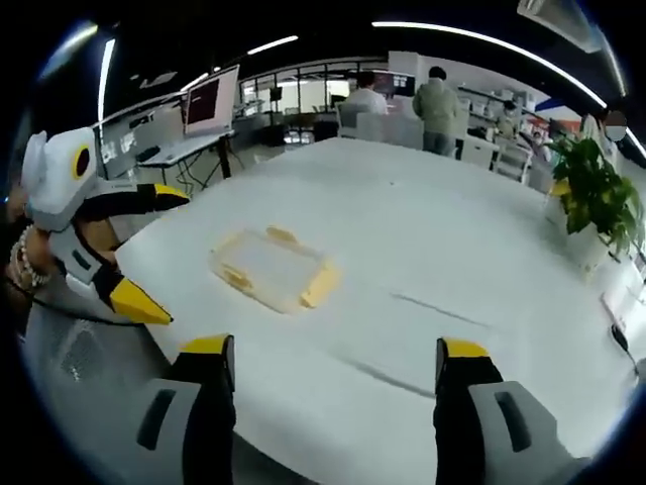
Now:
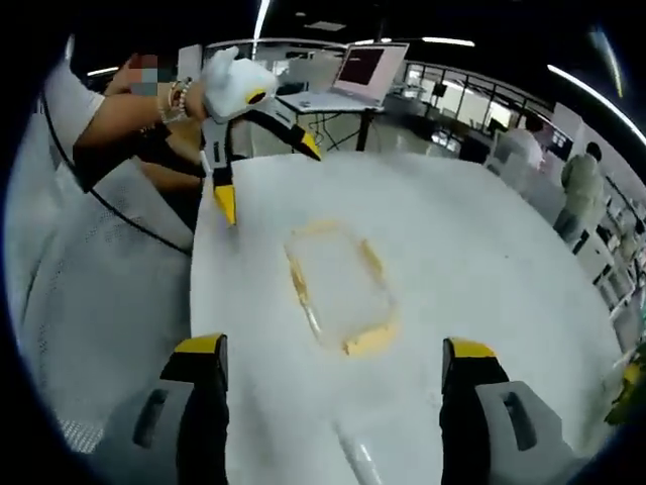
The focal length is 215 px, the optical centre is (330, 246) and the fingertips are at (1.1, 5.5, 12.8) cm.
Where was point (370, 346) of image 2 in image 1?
[323, 290]
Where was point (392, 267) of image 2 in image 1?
[304, 235]
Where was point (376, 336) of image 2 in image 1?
[322, 279]
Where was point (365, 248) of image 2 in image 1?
[274, 230]
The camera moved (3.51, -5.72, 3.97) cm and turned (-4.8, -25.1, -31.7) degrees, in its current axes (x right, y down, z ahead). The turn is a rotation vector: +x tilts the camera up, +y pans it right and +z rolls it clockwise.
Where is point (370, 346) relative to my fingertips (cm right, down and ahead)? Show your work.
In image 1: (323, 290)
Lens distortion: too large to triangulate
Depth by eye ~ 21.4 cm
Right of the camera ~ 4.4 cm
Down from the camera ~ 10.9 cm
From the fingertips = (right, down, depth) - fingertips = (4.4, 10.9, 21.4) - (1.1, 5.5, 12.8) = (3.3, 5.4, 8.6) cm
Between the fingers? no
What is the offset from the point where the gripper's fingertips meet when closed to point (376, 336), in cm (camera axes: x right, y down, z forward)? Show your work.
In image 1: (322, 279)
Lens distortion: too large to triangulate
Depth by eye ~ 21.5 cm
Right of the camera ~ 5.0 cm
Down from the camera ~ 9.8 cm
From the fingertips = (right, down, depth) - fingertips = (5.0, 9.8, 21.5) - (1.1, 5.5, 12.8) = (3.9, 4.3, 8.7) cm
Between the fingers? no
